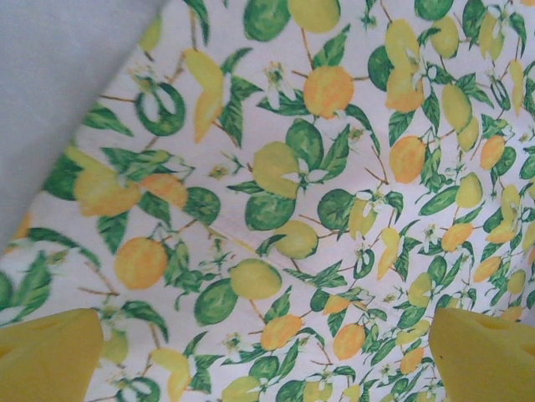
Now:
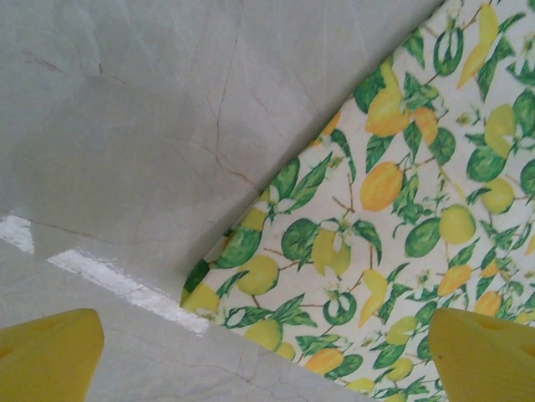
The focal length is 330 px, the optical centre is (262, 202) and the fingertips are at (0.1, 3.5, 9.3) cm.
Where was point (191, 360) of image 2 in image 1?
out of view
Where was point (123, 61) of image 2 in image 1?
out of view
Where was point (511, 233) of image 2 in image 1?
[333, 271]
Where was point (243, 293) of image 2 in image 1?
out of view
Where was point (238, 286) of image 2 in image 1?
out of view
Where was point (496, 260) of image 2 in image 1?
[340, 295]
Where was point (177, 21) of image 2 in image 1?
out of view
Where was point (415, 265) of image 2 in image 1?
[215, 332]
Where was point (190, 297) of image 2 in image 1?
out of view
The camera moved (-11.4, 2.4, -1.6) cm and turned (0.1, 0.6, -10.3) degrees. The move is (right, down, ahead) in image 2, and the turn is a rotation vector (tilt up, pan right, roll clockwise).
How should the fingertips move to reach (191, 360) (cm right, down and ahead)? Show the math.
Match in image 1: out of view, so can't triangulate
Depth by eye ≈ 15.1 cm
Right of the camera = (x − centre x) × depth / focal length = (191 − 262) × 15.1 / 330 = -3.2 cm
Down from the camera = (y − centre y) × depth / focal length = (360 − 202) × 15.1 / 330 = 7.2 cm
From the fingertips = (right, down, depth) − fingertips = (-3.2, 7.2, 15.1) − (0.1, 3.5, 9.3) = (-3.3, 3.7, 5.8) cm
Between the fingers? no
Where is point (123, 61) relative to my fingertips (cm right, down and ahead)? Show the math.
Match in image 1: out of view, so can't triangulate
Depth by eye ≈ 10.0 cm
Right of the camera = (x − centre x) × depth / focal length = (123 − 262) × 10.0 / 330 = -4.2 cm
Down from the camera = (y − centre y) × depth / focal length = (61 − 202) × 10.0 / 330 = -4.3 cm
From the fingertips = (right, down, depth) − fingertips = (-4.2, -4.3, 10.0) − (0.1, 3.5, 9.3) = (-4.3, -7.8, 0.7) cm
Between the fingers? no
